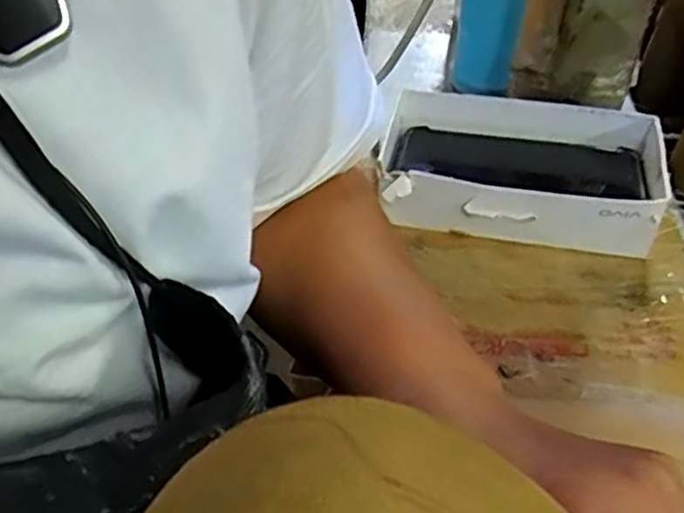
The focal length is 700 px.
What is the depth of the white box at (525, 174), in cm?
48.8
